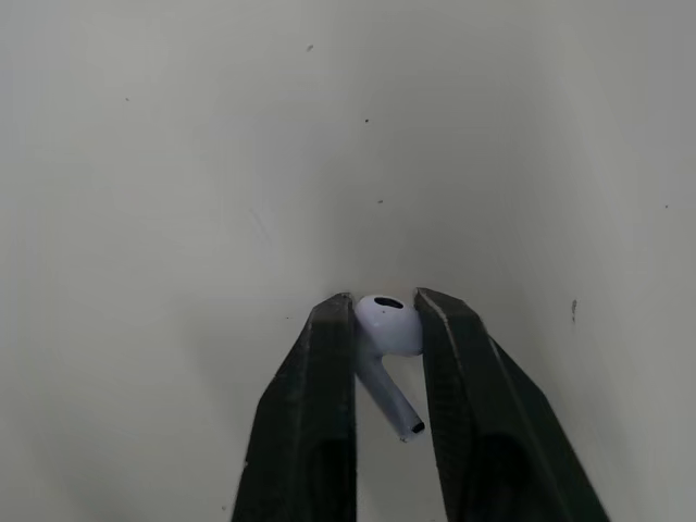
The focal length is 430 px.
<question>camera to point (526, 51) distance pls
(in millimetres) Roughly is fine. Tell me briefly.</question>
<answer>The z-distance from the camera to point (526, 51) is 95 mm.</answer>
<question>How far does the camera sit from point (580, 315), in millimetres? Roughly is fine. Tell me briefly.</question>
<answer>From the viewpoint of this photo, point (580, 315) is 109 mm away.</answer>
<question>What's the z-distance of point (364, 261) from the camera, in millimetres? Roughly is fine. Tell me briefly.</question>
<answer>The estimated depth of point (364, 261) from the camera is 105 mm.</answer>
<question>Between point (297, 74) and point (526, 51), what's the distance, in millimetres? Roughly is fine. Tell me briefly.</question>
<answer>Straight-line distance, point (297, 74) to point (526, 51): 52 mm.</answer>
